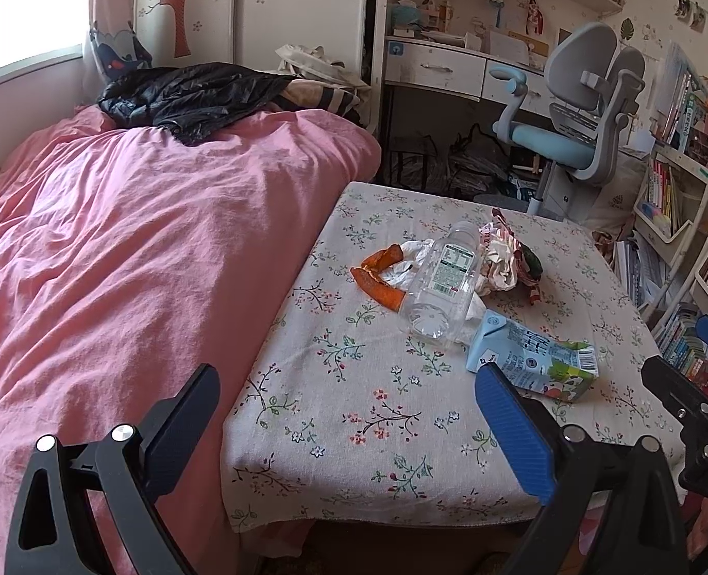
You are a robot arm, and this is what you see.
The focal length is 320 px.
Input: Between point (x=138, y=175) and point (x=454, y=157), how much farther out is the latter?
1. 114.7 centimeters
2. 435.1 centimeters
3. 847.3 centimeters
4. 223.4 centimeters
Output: 1.
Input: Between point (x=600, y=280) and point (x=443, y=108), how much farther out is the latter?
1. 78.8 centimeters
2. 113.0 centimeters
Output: 2.
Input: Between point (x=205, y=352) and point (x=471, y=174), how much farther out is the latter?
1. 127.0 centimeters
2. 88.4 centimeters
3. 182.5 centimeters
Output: 1.
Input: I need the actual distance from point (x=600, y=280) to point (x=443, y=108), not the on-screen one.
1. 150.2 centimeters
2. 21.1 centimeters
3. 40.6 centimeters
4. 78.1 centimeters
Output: 1.
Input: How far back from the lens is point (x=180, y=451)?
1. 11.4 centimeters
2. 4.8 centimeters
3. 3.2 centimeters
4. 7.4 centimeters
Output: 4.
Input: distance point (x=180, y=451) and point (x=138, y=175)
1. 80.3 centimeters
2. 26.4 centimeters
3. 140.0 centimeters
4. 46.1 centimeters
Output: 4.
